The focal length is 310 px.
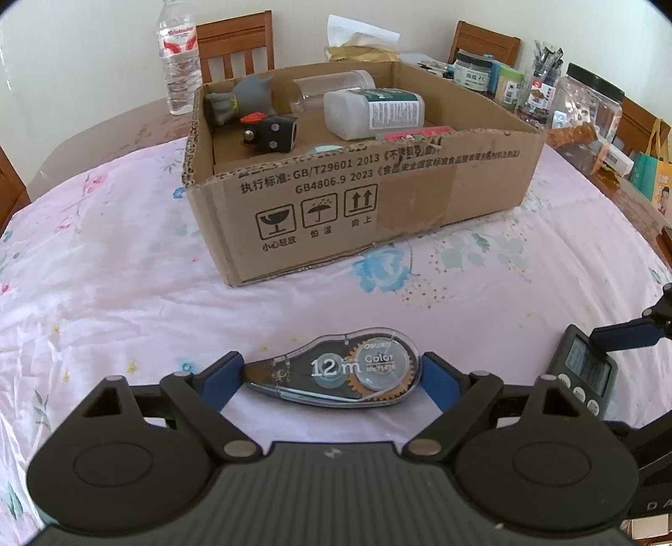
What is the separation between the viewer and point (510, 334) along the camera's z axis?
16.4cm

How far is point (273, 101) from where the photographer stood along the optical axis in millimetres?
318

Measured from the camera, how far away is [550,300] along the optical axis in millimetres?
179

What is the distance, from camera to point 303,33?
3.146ft

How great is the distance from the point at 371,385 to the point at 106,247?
0.227m

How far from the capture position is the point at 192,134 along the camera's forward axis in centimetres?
17.5

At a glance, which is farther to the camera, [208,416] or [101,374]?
[101,374]

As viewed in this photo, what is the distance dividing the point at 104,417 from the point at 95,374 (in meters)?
0.120

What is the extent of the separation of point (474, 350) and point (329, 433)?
0.296 feet

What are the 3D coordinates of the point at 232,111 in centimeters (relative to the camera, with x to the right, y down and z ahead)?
(-10.1, -17.2, 26.9)

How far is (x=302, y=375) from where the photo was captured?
0.451 ft

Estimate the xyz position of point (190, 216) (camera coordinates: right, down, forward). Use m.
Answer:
(-0.113, -0.052, 0.228)

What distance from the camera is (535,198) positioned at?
0.816ft

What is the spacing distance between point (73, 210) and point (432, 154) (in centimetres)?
34.6

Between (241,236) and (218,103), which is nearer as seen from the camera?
(241,236)

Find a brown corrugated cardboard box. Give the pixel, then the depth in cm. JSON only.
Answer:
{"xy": [378, 197], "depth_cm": 17.0}

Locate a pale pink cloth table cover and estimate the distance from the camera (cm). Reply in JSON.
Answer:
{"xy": [126, 294], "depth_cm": 17.8}

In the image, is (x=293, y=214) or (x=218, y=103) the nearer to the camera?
(x=293, y=214)

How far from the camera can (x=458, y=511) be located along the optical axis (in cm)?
3.9
